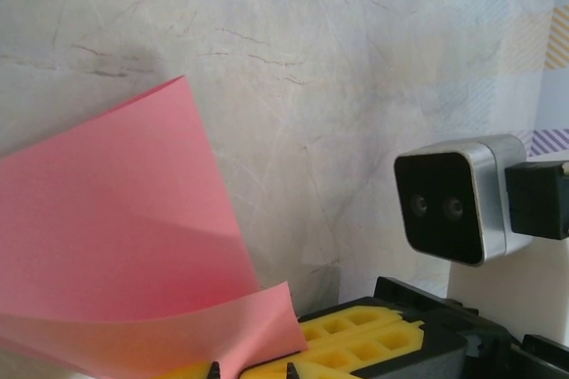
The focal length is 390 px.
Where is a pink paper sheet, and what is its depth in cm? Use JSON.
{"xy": [95, 255], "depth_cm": 9.3}
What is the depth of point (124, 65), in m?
0.093
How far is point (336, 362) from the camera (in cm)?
12.3
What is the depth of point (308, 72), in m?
0.145
